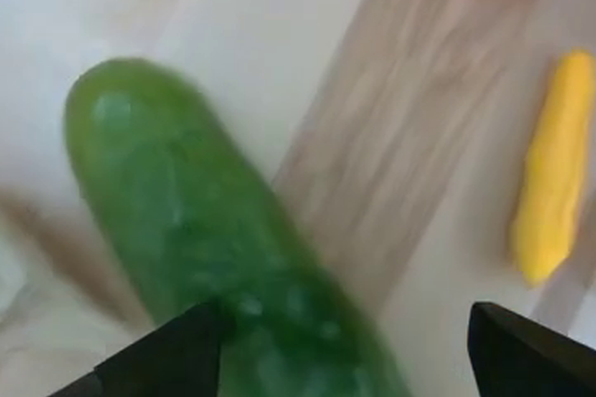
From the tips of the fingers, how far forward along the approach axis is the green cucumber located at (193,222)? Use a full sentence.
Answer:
Measured along the approach axis, the fingertips are short of the green cucumber located at (193,222) by 1.7 centimeters.
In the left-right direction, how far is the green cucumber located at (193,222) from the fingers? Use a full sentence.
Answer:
The off-center distance of the green cucumber located at (193,222) from the gripper centerline is 3.3 centimeters to the left.
